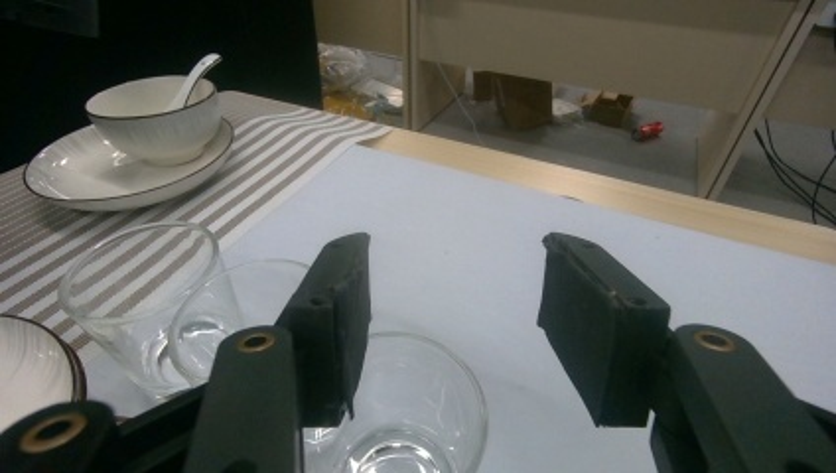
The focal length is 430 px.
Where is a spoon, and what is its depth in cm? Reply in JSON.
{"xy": [192, 79], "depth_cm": 44.8}
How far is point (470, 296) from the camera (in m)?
0.313
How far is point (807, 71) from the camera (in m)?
1.218
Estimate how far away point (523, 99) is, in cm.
190.0
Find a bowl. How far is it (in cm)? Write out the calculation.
Pixel: (154, 119)
Edge pixels: (108, 138), (218, 101)
Size in the image = sqrt((218 - 108)^2 + (138 - 101)^2) = 116 px
Actual size ≈ 10.2 cm
Depth = focal length * actual size / size in the image = 430 * 10.2 / 116 = 37.8 cm
